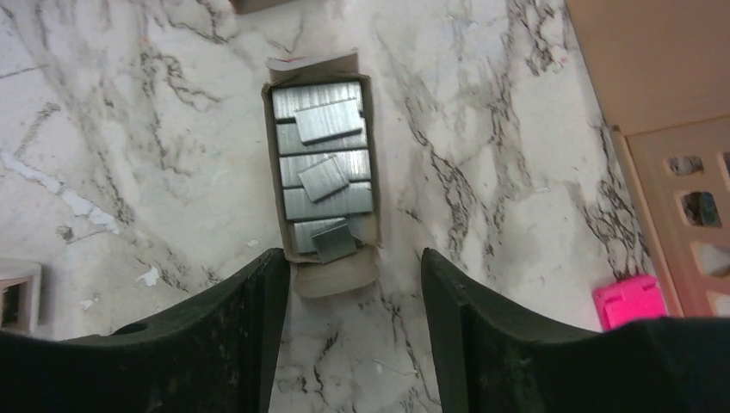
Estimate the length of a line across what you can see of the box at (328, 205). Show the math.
Physical size: about 8.8 cm
Opposite edges: (312, 57), (338, 292)
Size in the image = sqrt((338 - 312)^2 + (292 - 57)^2) = 236 px
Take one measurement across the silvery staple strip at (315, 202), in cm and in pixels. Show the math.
Physical size: about 3.3 cm
Opposite edges: (284, 205), (372, 197)
Size in the image = sqrt((372 - 284)^2 + (205 - 197)^2) = 88 px
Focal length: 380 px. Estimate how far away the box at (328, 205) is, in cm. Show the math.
Distance from the camera = focal length * physical size / size in the image = 380 * 8.8 / 236 = 14.2 cm
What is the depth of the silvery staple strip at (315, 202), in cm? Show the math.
Distance from the camera = focal length * physical size / size in the image = 380 * 3.3 / 88 = 14.2 cm
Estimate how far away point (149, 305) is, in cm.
15.2
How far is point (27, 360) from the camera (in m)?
0.039
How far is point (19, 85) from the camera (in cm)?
14.6
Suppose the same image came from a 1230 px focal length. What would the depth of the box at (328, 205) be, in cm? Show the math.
Distance from the camera = focal length * physical size / size in the image = 1230 * 8.8 / 236 = 45.9 cm
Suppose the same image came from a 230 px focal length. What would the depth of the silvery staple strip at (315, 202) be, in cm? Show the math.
Distance from the camera = focal length * physical size / size in the image = 230 * 3.3 / 88 = 8.6 cm
